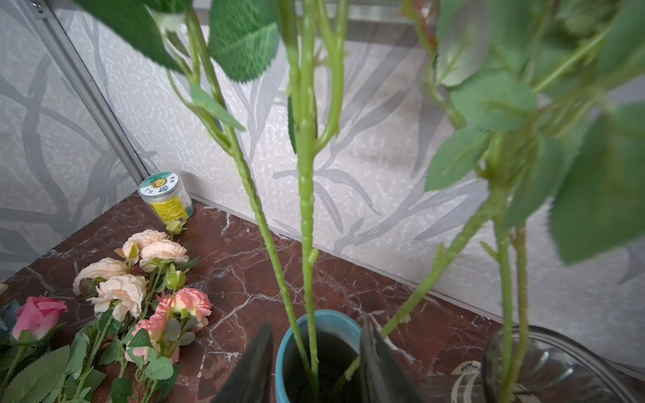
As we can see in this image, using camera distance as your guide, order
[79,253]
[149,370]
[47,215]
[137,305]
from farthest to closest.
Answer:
[47,215], [79,253], [137,305], [149,370]

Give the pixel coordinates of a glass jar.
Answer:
(558, 363)

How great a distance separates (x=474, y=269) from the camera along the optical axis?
372 millimetres

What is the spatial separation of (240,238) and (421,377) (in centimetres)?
39.8

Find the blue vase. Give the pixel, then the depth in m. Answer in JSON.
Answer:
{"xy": [281, 366], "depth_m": 0.154}

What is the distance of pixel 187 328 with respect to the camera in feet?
1.147

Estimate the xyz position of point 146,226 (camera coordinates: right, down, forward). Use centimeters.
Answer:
(-38.9, 5.0, 52.4)

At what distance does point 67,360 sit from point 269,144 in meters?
0.413

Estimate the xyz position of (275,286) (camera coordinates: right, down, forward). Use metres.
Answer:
(-0.073, 0.146, 0.424)

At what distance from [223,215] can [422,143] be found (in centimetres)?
45.1

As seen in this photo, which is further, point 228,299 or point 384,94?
point 228,299

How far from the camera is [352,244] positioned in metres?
0.462

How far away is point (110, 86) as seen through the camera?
48.8cm

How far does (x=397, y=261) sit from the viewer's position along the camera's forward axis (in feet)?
1.433

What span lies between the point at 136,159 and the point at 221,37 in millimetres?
697

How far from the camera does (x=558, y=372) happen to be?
0.168m

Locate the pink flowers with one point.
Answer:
(306, 175)

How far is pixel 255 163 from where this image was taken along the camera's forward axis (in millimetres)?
448

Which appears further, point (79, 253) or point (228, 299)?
point (79, 253)

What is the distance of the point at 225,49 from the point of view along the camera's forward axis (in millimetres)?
95
